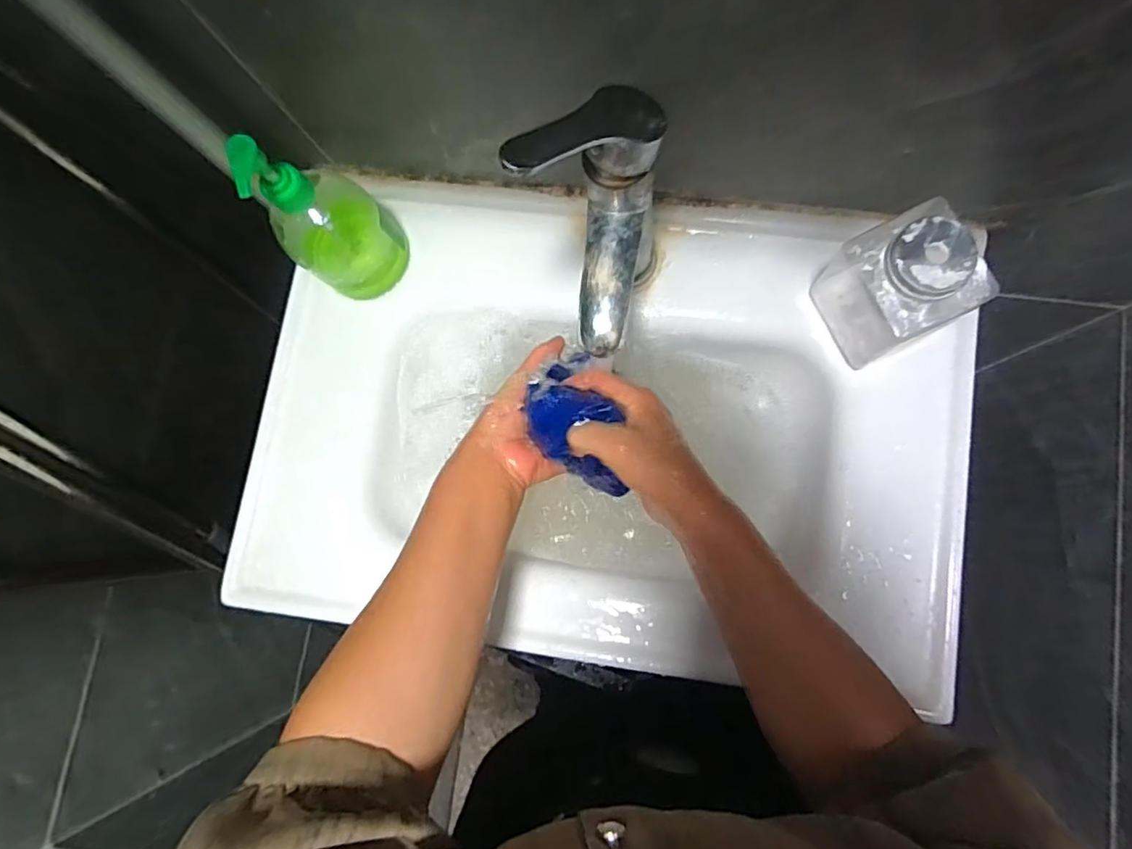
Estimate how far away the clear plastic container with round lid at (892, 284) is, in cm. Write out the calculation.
Opposite edges: (821, 318), (985, 234)
Actual size ≈ 13.6 cm
Size in the image = √((985 - 821)² + (318 - 234)²) = 184 px
Focal length ≈ 570 px
Depth = focal length × actual size / size in the image = 570 × 13.6 / 184 = 42.1 cm
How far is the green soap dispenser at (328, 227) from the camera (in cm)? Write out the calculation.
Opposite edges: (225, 147), (406, 271)
Actual size ≈ 17.3 cm
Size in the image = √((406 - 225)² + (271 - 147)²) = 219 px
Depth = focal length × actual size / size in the image = 570 × 17.3 / 219 = 45.0 cm
